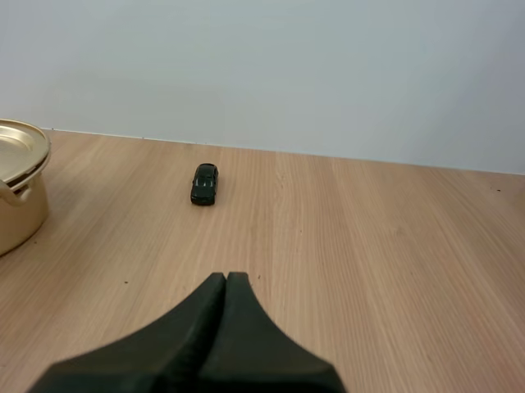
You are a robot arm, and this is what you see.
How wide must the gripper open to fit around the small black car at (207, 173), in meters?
0.028m
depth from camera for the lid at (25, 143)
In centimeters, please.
30.6cm
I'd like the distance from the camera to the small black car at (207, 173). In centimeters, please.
37.7cm
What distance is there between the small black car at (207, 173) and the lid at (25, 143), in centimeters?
18.1cm
